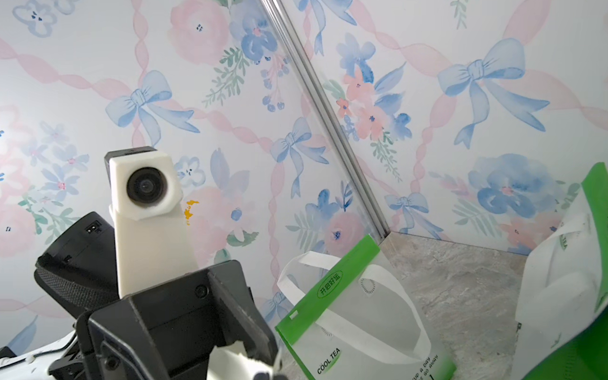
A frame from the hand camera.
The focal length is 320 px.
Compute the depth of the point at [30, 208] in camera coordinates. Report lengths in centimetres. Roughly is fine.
57

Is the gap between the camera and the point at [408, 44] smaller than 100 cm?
Yes

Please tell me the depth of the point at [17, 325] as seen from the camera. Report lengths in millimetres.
559

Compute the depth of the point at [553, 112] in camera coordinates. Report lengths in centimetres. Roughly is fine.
54

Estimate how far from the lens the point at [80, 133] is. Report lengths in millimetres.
609

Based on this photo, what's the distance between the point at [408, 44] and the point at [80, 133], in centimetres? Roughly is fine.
67

